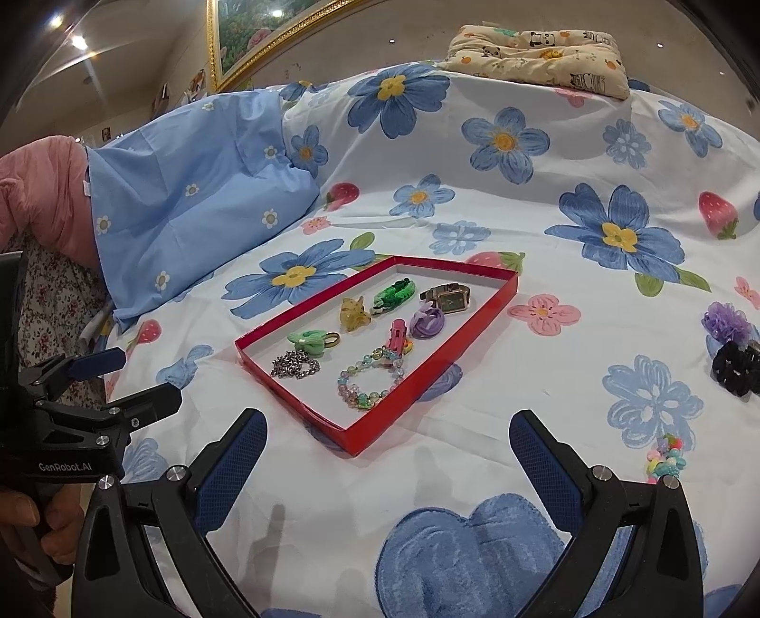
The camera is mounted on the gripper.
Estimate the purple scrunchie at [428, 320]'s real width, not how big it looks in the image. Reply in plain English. In reality, the purple scrunchie at [428, 320] is 0.032 m wide.
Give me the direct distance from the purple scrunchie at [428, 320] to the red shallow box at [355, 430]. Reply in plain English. The purple scrunchie at [428, 320] and the red shallow box at [355, 430] are 0.161 m apart.
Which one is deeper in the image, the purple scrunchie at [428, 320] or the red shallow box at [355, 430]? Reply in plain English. Ranking the red shallow box at [355, 430] and the purple scrunchie at [428, 320] by depth, the farther comes out as the purple scrunchie.
